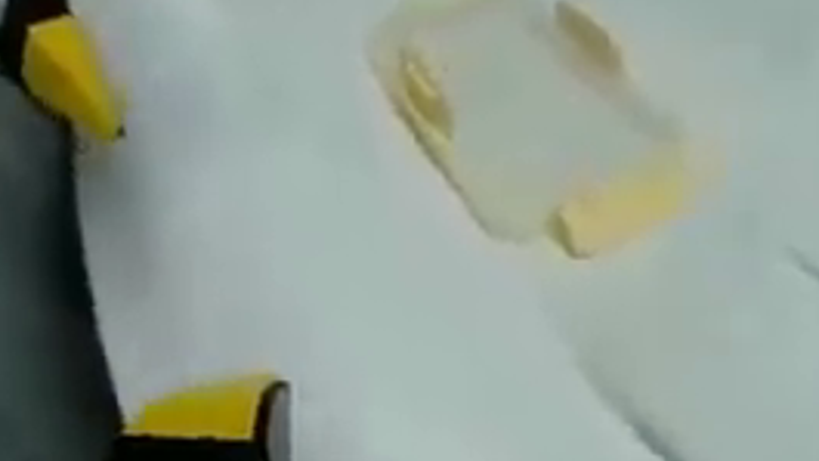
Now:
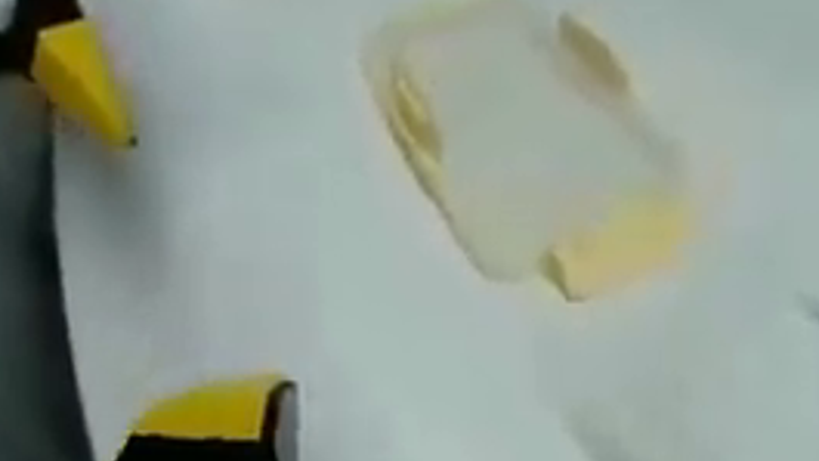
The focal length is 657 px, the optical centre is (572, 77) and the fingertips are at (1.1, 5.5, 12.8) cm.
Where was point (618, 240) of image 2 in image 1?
[620, 204]
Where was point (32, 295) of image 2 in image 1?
[57, 281]
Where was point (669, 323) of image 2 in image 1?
[670, 278]
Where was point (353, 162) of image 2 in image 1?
[360, 144]
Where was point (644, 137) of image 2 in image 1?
[640, 113]
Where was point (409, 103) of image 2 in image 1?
[418, 84]
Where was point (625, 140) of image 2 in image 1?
[623, 116]
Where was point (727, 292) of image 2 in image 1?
[725, 250]
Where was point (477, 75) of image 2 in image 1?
[481, 59]
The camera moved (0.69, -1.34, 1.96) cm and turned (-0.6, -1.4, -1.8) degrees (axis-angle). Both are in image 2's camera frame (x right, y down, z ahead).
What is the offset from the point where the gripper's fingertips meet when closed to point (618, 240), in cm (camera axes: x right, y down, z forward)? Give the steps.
Match in image 1: (620, 204)
Lens distortion: small
Without the rotation = (620, 204) rotated by (0.6, 1.4, 1.8) degrees = (632, 199)
Parallax in y = 199 - 240 = -41 px
Pixels from centre = 199 - 77 = 122 px
Depth = (focal length * move down - pixels from centre * move ahead) / parallax = (657 * (-1.34) - 122 * 1.96) / (-41) = (-880.38 - 239.12) / (-41) = -1119.5 / (-41) = 27.3 cm
Right of the camera ≈ 2.0 cm
Down from the camera ≈ 7.0 cm
From the fingertips = (right, down, depth) - fingertips = (2.0, 7.0, 27.3) - (1.1, 5.5, 12.8) = (0.9, 1.5, 14.5) cm
Is that point where the fingertips would close? no
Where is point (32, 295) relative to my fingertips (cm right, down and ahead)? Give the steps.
Match in image 1: (57, 281)
Lens distortion: too large to triangulate
Depth ≈ 20.5 cm
Right of the camera ≈ -24.0 cm
Down from the camera ≈ 9.7 cm
From the fingertips = (right, down, depth) - fingertips = (-24.0, 9.7, 20.5) - (1.1, 5.5, 12.8) = (-25.1, 4.2, 7.7) cm
Is that point where the fingertips would close? no
